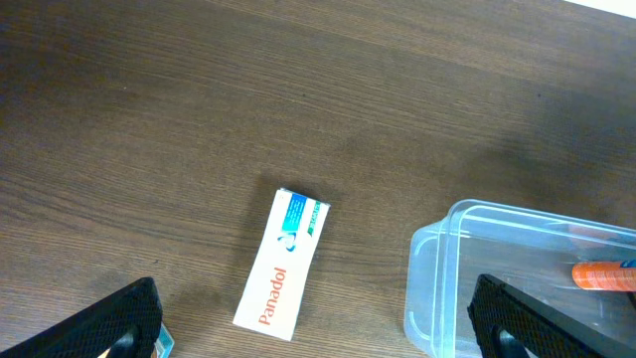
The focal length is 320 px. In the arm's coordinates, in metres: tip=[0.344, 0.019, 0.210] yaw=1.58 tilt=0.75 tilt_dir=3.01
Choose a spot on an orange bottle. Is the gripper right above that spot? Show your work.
Orange bottle: at (610, 276)
Where the gripper would land: (289, 280)
Offset right in the image ≈ 0.304 m
Offset up in the image ≈ 0.004 m
Image right, in the arm's axes = (cos(yaw), sin(yaw)) = (cos(1.58), sin(1.58)) = (-0.009, 1.000)
Image up, in the arm's axes = (-sin(yaw), cos(yaw)) = (-1.000, -0.009)
Move = offset right * image right + offset up * image up = 0.304 * (-0.009, 1.000) + 0.004 * (-1.000, -0.009) = (-0.007, 0.304) m
New position = tip + move = (0.344, 0.019) + (-0.007, 0.304) = (0.337, 0.323) m
Distance to move = sqrt((-0.007)^2 + 0.304^2) = 0.304 m
Lined up (within 0.02 m)? 0.304 >= 0.02, so no
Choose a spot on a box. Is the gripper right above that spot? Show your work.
Box: at (268, 308)
Where the gripper would land: (289, 280)
Offset right in the image ≈ -0.016 m
Offset up in the image ≈ -0.023 m
Image right, in the arm's axes = (cos(yaw), sin(yaw)) = (cos(1.58), sin(1.58)) = (-0.009, 1.000)
Image up, in the arm's axes = (-sin(yaw), cos(yaw)) = (-1.000, -0.009)
Move = offset right * image right + offset up * image up = -0.016 * (-0.009, 1.000) + (-0.023) * (-1.000, -0.009) = (0.023, -0.016) m
New position = tip + move = (0.344, 0.019) + (0.023, -0.016) = (0.367, 0.003) m
Distance to move = sqrt(0.023^2 + (-0.016)^2) = 0.028 m
Lined up (within 0.02 m)? 0.028 >= 0.02, so no
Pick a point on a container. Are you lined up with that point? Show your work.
Container: at (518, 244)
Where the gripper would land: (289, 280)
Offset right in the image ≈ 0.247 m
Offset up in the image ≈ 0.038 m
Image right, in the arm's axes = (cos(yaw), sin(yaw)) = (cos(1.58), sin(1.58)) = (-0.009, 1.000)
Image up, in the arm's axes = (-sin(yaw), cos(yaw)) = (-1.000, -0.009)
Move = offset right * image right + offset up * image up = 0.247 * (-0.009, 1.000) + 0.038 * (-1.000, -0.009) = (-0.040, 0.247) m
New position = tip + move = (0.344, 0.019) + (-0.040, 0.247) = (0.304, 0.266) m
Distance to move = sqrt((-0.040)^2 + 0.247^2) = 0.250 m
Lined up (within 0.02 m)? 0.250 >= 0.02, so no
